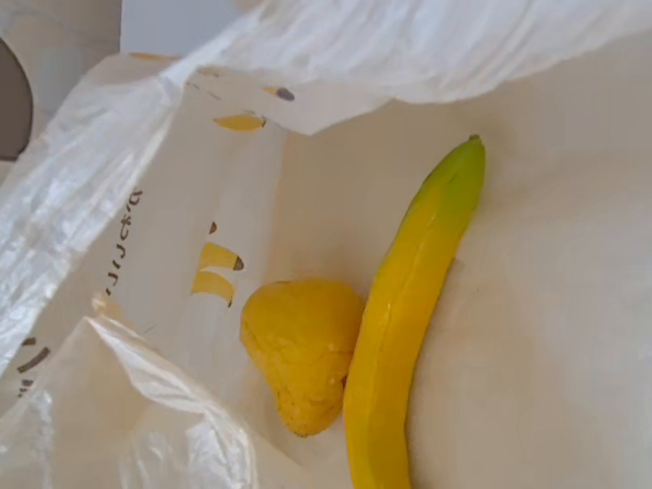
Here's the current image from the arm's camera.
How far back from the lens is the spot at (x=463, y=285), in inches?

Approx. 12 in

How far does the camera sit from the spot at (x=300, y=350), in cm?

Approx. 33 cm

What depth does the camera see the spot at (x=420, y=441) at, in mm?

Approx. 319 mm

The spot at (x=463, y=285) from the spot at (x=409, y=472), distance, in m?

Approx. 0.09 m

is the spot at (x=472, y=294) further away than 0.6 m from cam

Nope

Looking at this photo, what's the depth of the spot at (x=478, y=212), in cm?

Approx. 31 cm

